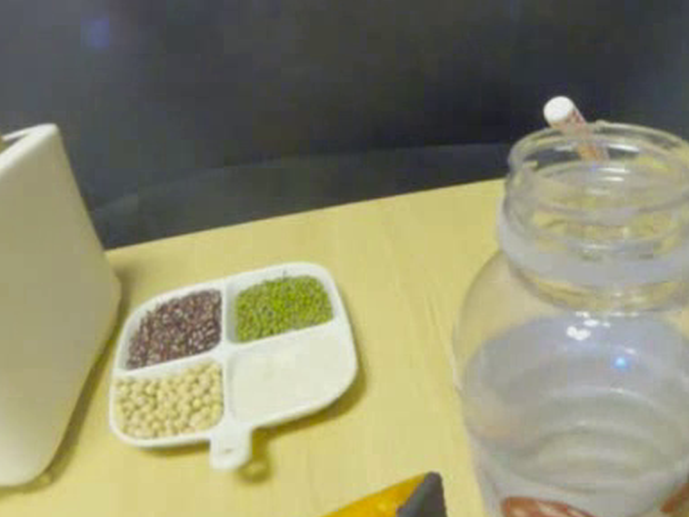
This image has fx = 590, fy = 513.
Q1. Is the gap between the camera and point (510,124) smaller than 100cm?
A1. Yes.

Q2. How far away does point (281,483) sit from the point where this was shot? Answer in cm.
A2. ~27.2cm.

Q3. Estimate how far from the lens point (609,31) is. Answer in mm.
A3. ~553mm.

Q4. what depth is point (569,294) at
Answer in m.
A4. ~0.096m.

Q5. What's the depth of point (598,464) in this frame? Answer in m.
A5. ~0.098m.

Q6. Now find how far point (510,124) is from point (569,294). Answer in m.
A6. ~0.567m.

